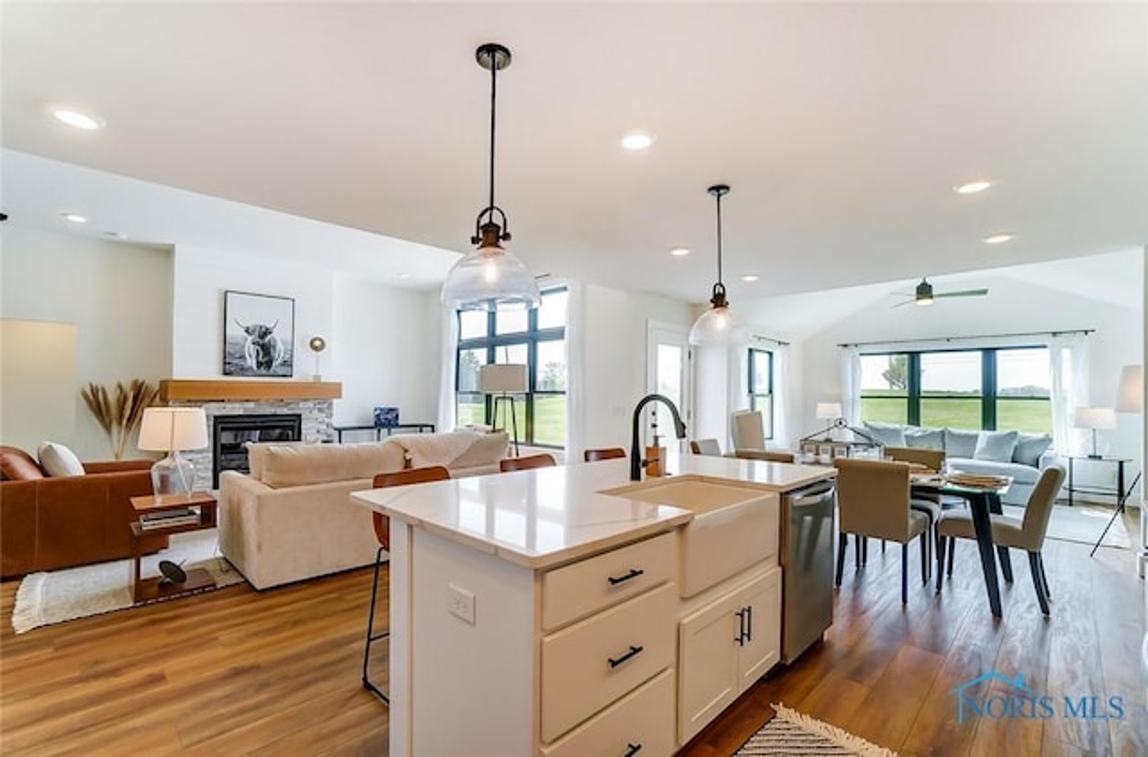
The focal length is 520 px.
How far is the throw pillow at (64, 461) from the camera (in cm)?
368.9
